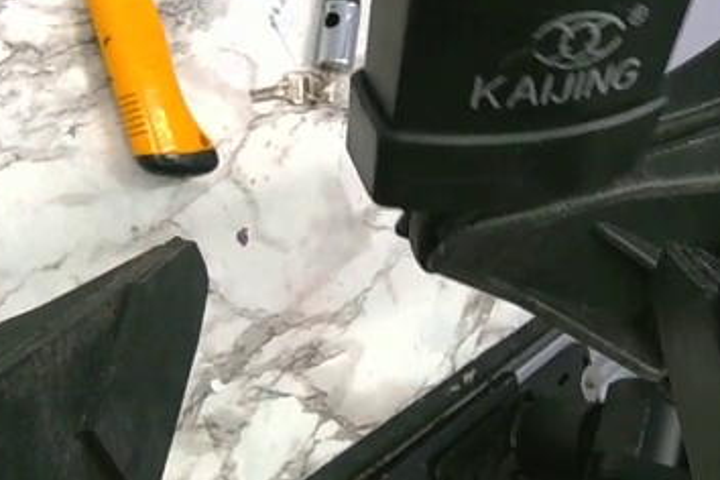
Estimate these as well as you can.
[request] If something struck the padlock on its left as seen in the photo, would the padlock move toward the middle or the edge of the frame?
Options: the middle | the edge
[reply] the edge
[request] Suppose a camera move to centre the padlock is too small. Which side of centre will the padlock still be on, right or left?
Options: left | right
[reply] right
